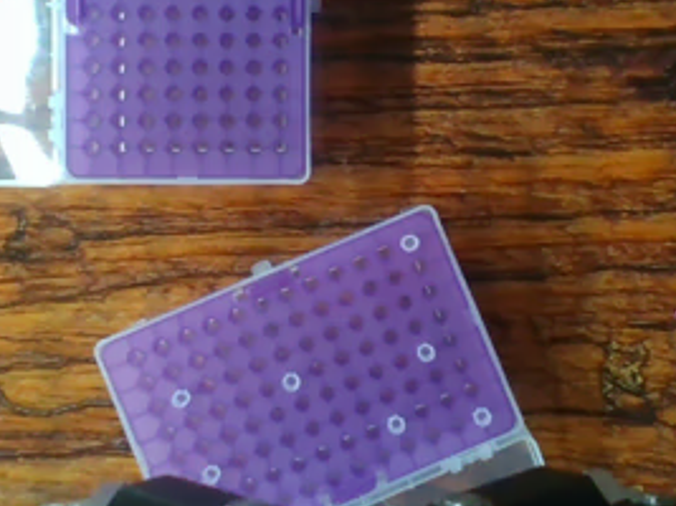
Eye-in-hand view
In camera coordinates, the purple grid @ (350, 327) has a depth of 38 centimetres.
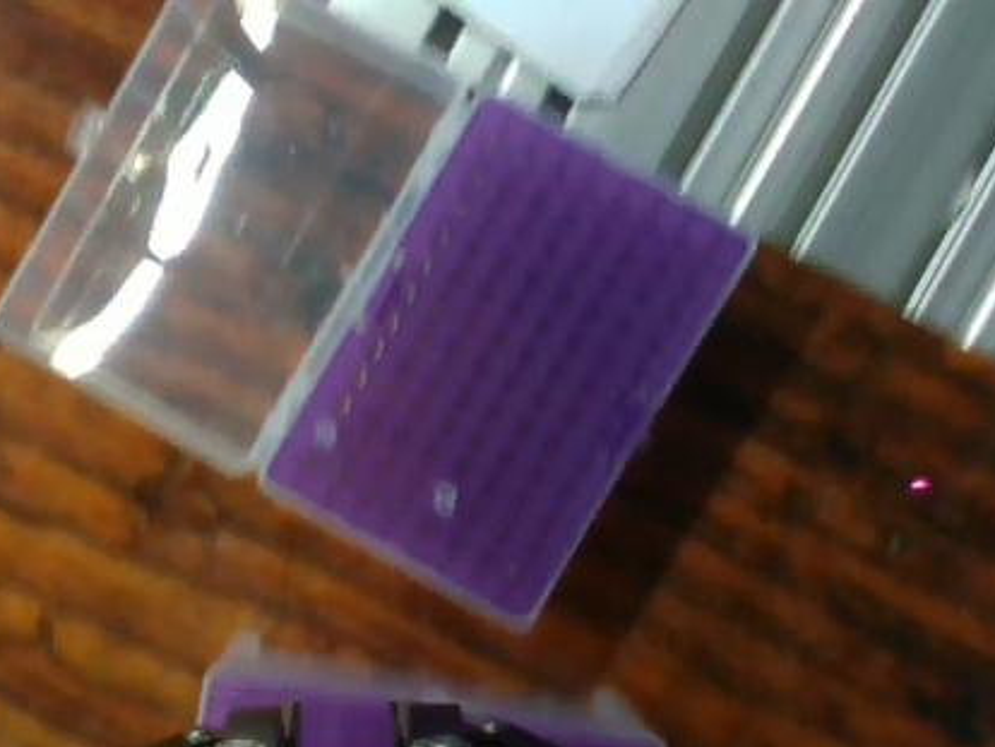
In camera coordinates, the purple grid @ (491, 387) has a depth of 28 centimetres.
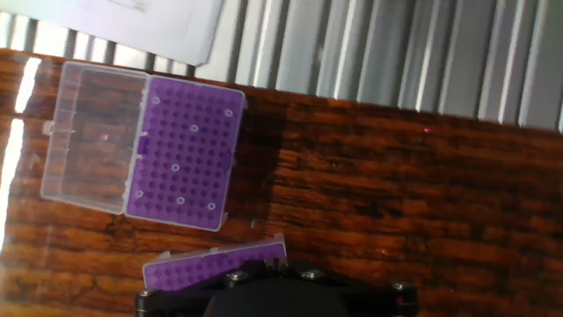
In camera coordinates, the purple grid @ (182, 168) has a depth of 34 centimetres.
